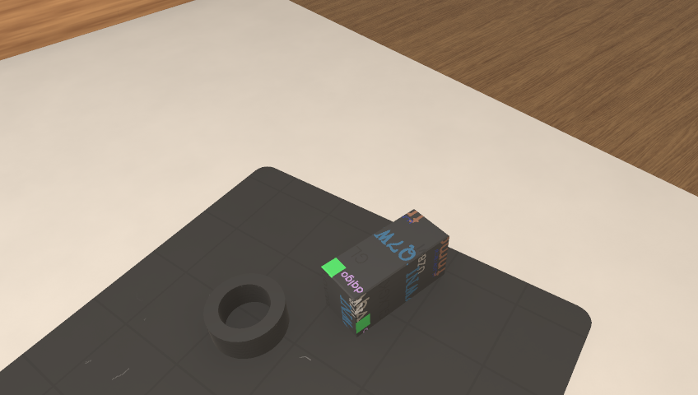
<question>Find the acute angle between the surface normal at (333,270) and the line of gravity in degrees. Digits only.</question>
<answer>1</answer>
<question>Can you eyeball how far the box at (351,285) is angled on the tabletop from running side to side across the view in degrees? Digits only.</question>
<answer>38</answer>
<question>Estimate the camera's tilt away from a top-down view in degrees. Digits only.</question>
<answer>47</answer>
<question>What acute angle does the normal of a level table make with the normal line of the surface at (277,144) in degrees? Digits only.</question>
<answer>0</answer>
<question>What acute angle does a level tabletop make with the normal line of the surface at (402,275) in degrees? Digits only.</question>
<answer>0</answer>
